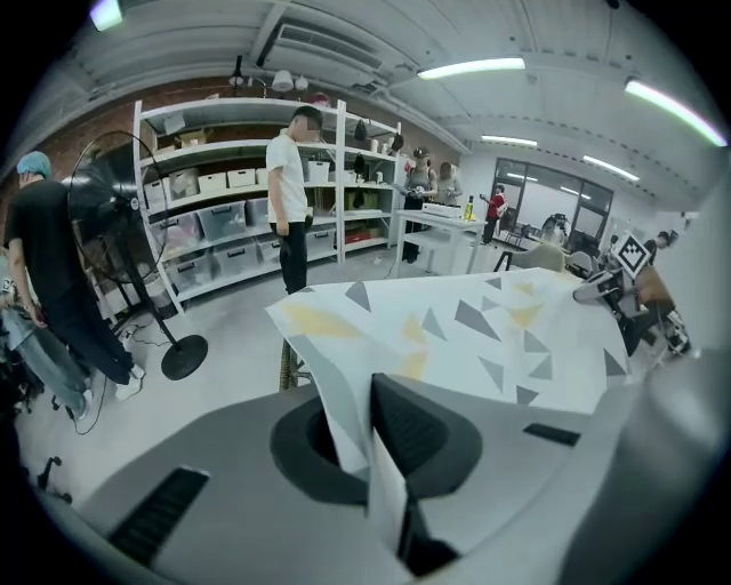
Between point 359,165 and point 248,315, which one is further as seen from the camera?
point 359,165

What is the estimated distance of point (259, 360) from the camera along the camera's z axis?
1.008 meters

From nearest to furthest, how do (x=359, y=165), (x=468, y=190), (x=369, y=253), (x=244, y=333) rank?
(x=244, y=333), (x=359, y=165), (x=369, y=253), (x=468, y=190)

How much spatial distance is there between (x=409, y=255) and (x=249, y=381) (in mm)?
2316

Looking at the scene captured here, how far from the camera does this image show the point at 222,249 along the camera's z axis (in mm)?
1343

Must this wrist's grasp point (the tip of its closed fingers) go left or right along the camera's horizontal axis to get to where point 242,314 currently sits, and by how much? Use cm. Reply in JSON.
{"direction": "left", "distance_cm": 112.8}

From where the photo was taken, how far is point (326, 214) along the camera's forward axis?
84.69 inches

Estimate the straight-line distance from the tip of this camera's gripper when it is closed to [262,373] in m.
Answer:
1.166

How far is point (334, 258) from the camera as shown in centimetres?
243.8

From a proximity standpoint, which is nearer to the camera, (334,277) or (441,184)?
(334,277)

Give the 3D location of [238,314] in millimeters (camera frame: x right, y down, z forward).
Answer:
(-1169, 192, 1335)

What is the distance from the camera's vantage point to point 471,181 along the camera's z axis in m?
4.387

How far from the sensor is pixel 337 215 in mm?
2023

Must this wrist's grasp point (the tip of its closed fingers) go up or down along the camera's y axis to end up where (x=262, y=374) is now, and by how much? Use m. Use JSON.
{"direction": "down", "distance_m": 0.458}

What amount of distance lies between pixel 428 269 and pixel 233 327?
2.249 meters

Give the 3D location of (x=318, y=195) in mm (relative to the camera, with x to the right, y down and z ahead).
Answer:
(-735, -1431, 2284)

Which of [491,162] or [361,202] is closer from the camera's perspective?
[361,202]

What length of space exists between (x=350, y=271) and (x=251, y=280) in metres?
1.194

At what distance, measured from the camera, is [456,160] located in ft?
13.661

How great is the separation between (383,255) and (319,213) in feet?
3.689

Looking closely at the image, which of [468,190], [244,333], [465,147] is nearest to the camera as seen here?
[244,333]

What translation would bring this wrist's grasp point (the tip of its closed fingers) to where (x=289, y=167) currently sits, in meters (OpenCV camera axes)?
(-0.512, -0.862, 0.796)

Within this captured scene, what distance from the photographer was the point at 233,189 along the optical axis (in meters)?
1.165

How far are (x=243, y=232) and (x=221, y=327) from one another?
2.927ft

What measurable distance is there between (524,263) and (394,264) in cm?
156.5

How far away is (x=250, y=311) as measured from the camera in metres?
1.387

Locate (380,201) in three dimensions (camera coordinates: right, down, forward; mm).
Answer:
(208, -1517, 2650)
